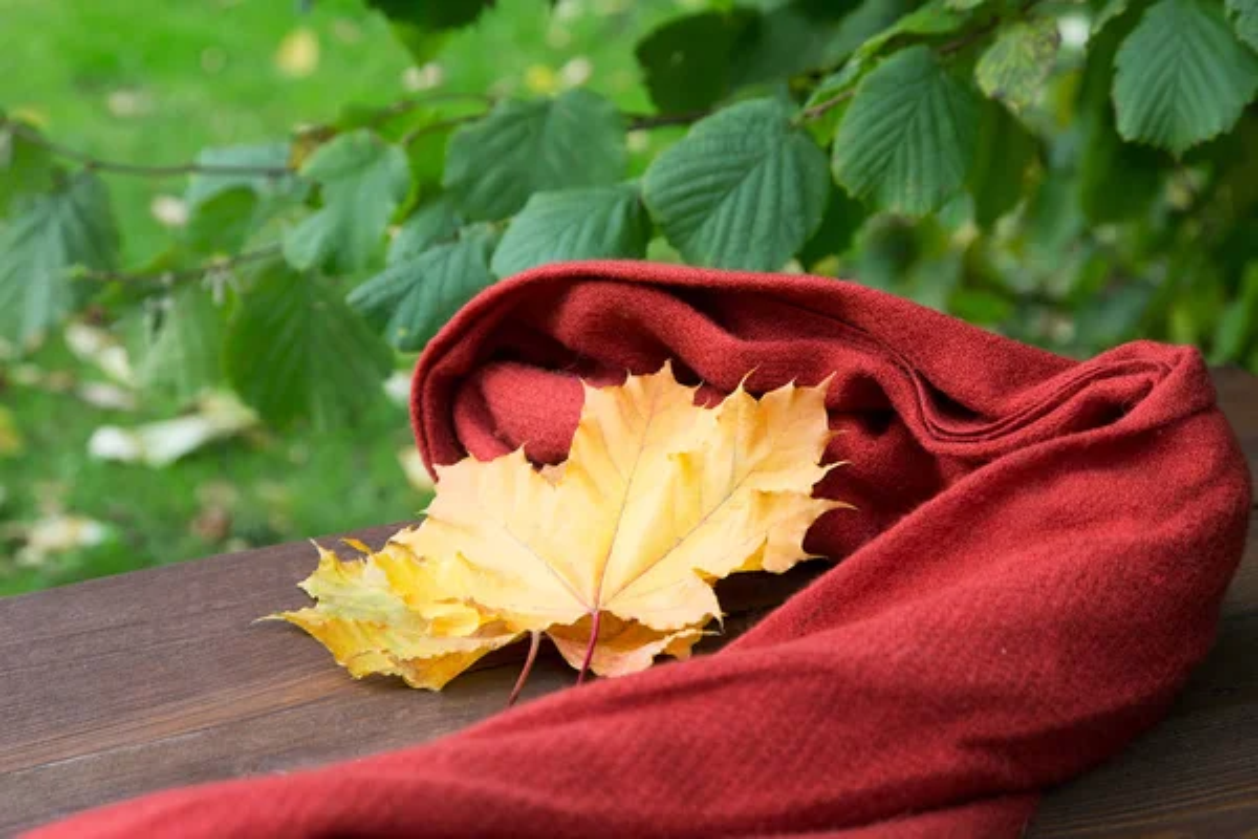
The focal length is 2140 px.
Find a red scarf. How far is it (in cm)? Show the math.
Pixel: (885, 649)
Edges: (47, 833), (1246, 472)
Span in the image = sqrt((1246 - 47)^2 + (833 - 472)^2) = 1252 px
True span ≈ 44.0 cm
Distance = focal length * true span / span in the image = 2140 * 44.0 / 1252 = 75.2 cm
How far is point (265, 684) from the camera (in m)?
0.799
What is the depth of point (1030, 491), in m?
0.788
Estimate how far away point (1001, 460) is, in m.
0.788
